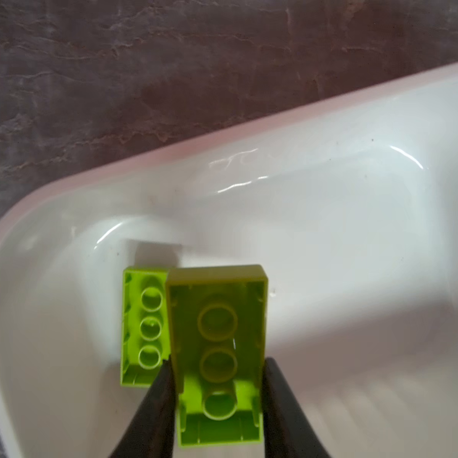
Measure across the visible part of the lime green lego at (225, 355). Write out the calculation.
Actual size: about 3.1 cm
Edge pixels: (171, 357), (264, 354)
Apparent size = sqrt((264 - 171)^2 + (357 - 354)^2) = 93 px
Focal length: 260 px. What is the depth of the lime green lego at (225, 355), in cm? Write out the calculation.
Depth = focal length * actual size / apparent size = 260 * 3.1 / 93 = 8.7 cm
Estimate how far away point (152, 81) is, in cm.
15.1
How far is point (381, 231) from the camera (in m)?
0.16
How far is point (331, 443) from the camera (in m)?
0.14
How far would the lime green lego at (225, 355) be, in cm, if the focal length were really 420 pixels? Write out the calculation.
Depth = focal length * actual size / apparent size = 420 * 3.1 / 93 = 14.0 cm
